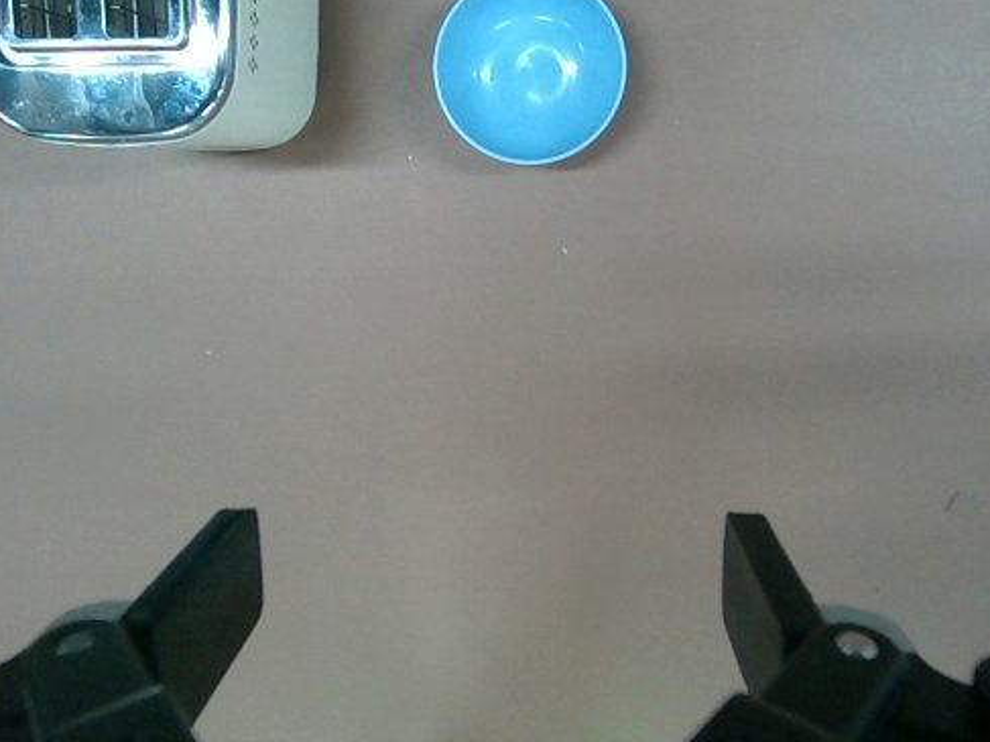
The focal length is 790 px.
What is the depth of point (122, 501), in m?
0.640
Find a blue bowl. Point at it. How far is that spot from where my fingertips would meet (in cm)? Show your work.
Where the fingertips would meet: pixel (491, 560), depth ≈ 16.4 cm
Blue bowl: pixel (531, 45), depth ≈ 57.7 cm
Forward = object depth - fingertip depth = 57.7 - 16.4 = 41.3 cm
Right of the fingertips ≈ 0.3 cm
Down from the fingertips ≈ -22.1 cm
Straight-line distance = √(forward² + right² + down²) = √(41.3² + 0.3² + (-22.1)²) = 46.8 cm
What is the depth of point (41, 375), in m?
0.630
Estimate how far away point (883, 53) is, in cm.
58.8
